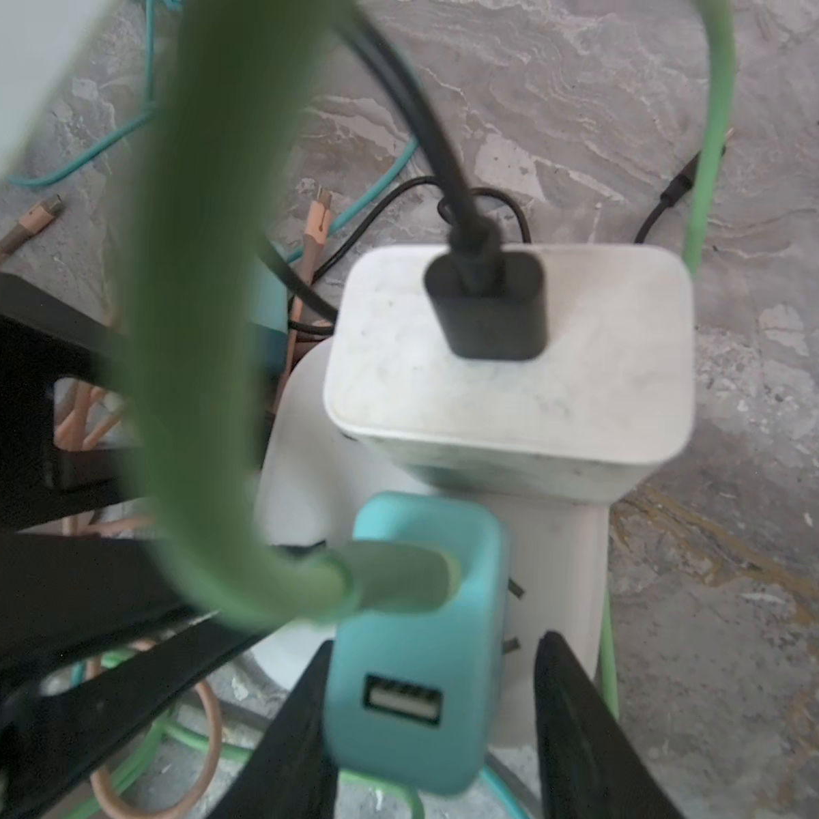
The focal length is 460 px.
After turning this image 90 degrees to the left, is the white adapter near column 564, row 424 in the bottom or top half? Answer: Top
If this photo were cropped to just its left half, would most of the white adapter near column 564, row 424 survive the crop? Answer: No
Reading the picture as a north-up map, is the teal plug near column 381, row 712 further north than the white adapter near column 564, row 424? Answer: No
